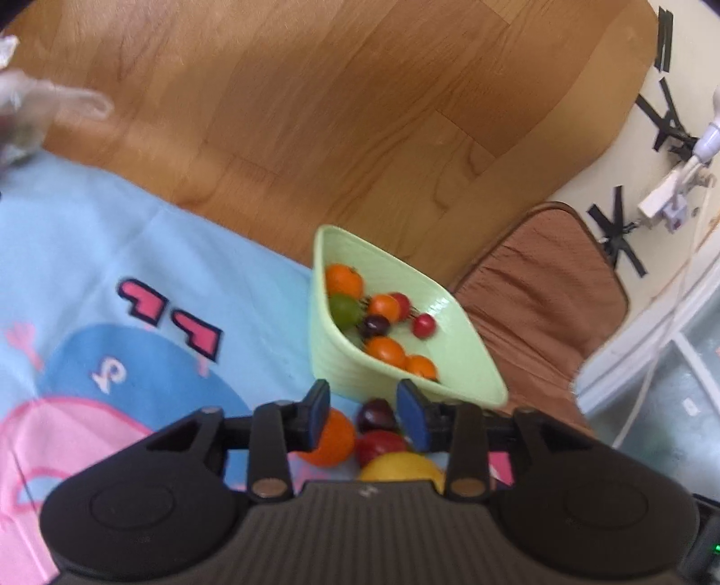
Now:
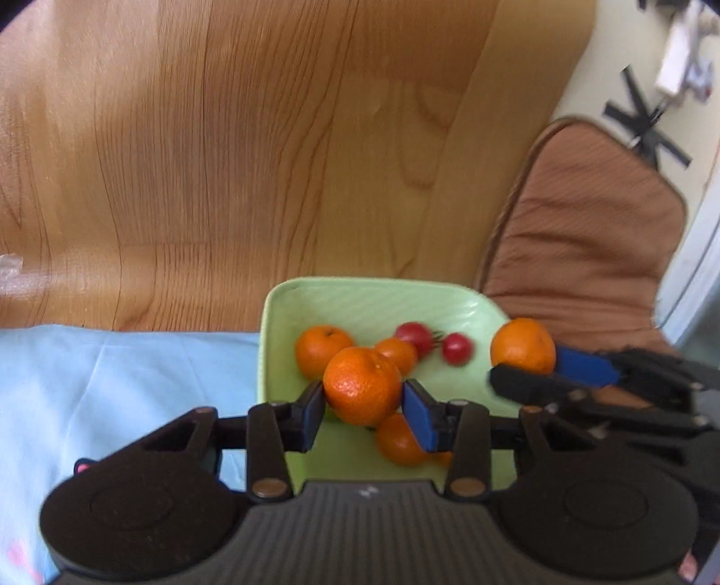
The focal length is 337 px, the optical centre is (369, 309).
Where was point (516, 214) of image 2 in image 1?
[496, 253]
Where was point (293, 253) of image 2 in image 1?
[333, 212]
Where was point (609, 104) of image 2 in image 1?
[595, 206]
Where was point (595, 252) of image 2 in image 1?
[541, 307]
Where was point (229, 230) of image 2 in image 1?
[298, 173]
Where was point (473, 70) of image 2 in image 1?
[511, 147]
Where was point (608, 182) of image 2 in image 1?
[570, 259]
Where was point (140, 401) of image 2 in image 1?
[191, 260]
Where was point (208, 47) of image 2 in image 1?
[363, 45]
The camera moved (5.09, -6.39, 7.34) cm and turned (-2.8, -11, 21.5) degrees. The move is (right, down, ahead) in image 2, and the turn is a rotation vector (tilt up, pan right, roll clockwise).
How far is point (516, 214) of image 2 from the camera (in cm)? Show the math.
Match in image 1: (496, 253)
Lens distortion: too large to triangulate
Depth by eye ≈ 27.2 cm
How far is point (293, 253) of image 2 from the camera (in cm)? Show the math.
Match in image 1: (333, 212)
Lens distortion: small
Without the rotation = (333, 212) rotated by (2.8, 11, -21.5) degrees = (360, 204)
Shift in x = 360 − 293 = 67 px
Pixels from centre = 360 − 369 = -9 px
Depth = (focal length × move right − pixels from centre × move ahead) ÷ shift = (337 × 5.09 − (-9) × 7.34) ÷ 67 = (1715.33 − (-66.06)) ÷ 67 = 1781.39 ÷ 67 = 26.6 cm
